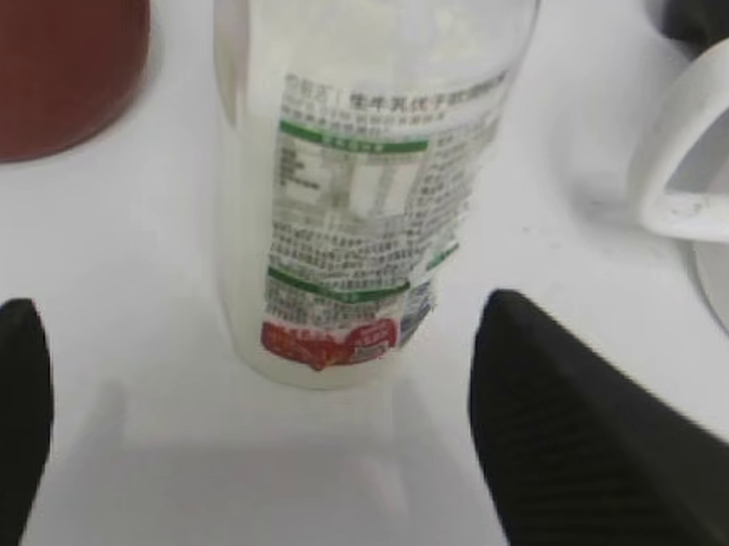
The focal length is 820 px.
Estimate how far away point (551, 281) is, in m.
0.215
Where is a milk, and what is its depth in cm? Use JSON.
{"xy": [372, 107], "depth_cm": 12.4}
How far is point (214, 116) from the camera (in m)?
0.248
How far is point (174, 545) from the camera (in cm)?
16.4
